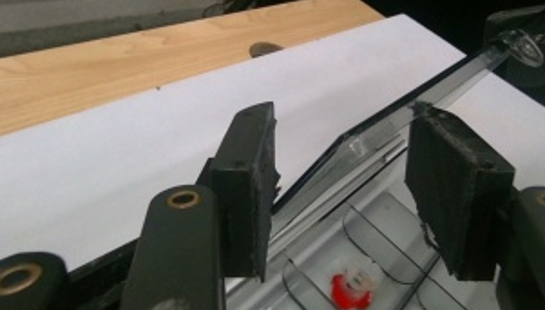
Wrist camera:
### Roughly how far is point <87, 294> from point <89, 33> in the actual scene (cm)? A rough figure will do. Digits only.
159

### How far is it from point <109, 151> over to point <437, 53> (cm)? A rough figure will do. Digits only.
41

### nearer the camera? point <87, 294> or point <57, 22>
point <87, 294>

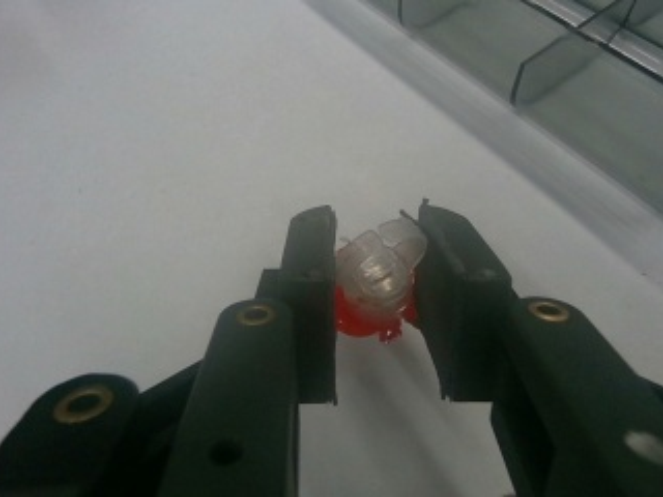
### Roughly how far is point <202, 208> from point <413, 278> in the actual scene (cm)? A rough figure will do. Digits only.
9

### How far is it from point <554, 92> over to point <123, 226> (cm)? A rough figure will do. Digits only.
16

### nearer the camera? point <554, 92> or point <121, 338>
point <121, 338>

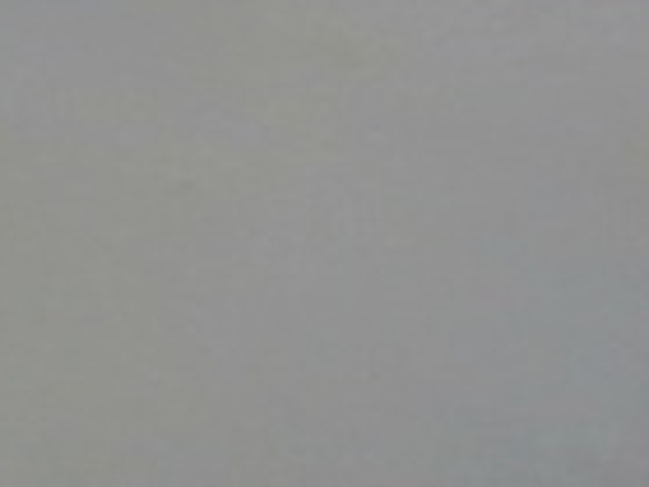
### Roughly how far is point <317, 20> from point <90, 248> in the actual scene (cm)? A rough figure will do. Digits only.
15

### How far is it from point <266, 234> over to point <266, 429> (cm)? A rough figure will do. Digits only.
7

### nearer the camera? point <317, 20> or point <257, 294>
point <257, 294>

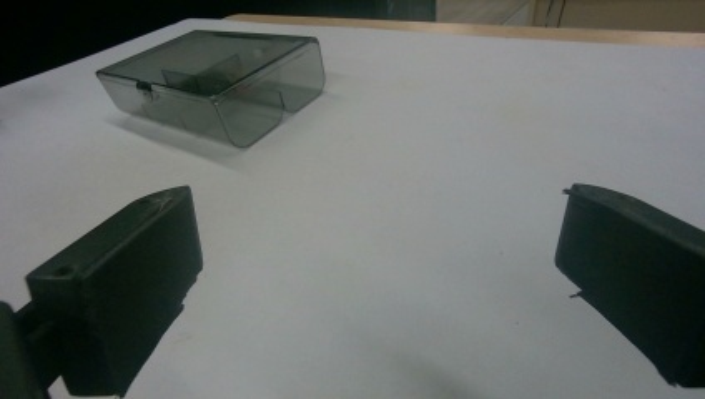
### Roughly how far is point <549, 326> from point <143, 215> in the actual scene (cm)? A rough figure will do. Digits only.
15

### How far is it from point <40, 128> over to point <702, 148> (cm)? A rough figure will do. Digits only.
57

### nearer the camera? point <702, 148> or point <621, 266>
point <621, 266>

